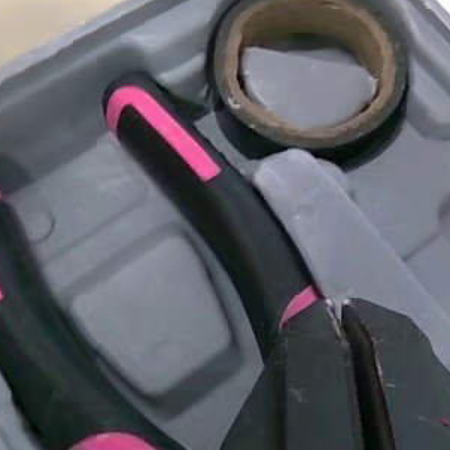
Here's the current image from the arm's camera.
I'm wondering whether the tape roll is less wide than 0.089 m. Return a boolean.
True
